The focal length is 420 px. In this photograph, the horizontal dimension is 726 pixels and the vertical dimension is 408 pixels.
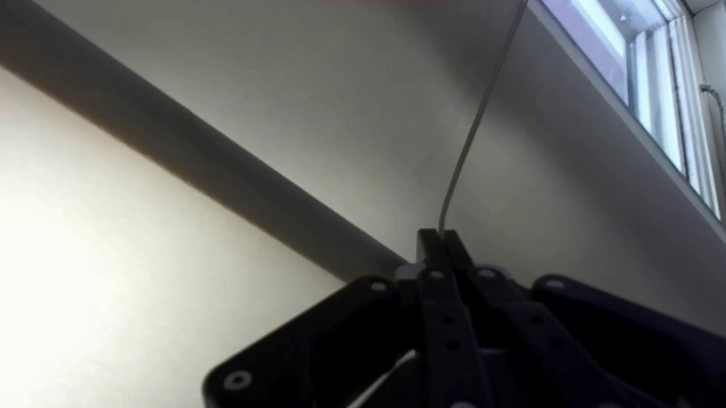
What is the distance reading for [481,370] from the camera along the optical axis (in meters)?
0.08

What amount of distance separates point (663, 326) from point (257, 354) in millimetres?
97

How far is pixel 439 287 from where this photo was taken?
0.398ft

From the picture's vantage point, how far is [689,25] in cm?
74.4

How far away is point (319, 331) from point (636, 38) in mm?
958

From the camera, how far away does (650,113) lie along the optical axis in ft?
2.18

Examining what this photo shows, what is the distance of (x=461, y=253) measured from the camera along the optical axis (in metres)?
0.14

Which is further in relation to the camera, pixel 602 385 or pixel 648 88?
pixel 648 88

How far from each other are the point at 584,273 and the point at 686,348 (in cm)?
29.7

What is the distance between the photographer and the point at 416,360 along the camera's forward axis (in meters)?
0.10

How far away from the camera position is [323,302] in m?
0.11

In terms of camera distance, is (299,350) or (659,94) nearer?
(299,350)

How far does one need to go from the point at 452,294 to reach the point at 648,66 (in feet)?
2.71

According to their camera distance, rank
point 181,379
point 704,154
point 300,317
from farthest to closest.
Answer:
1. point 704,154
2. point 181,379
3. point 300,317

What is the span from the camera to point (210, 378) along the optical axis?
3.38 inches

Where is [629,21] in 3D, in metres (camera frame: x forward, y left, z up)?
(0.796, -0.506, 0.354)

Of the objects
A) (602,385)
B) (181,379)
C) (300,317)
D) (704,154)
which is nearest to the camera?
(602,385)

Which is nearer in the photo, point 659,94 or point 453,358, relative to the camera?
point 453,358

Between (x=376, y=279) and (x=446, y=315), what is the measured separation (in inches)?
1.10

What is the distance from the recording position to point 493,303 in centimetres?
11.0

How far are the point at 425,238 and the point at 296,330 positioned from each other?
0.07m

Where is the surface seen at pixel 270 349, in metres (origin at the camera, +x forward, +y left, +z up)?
(0.095, 0.022, -0.033)

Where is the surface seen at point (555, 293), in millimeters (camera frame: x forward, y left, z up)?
(116, -53, -24)
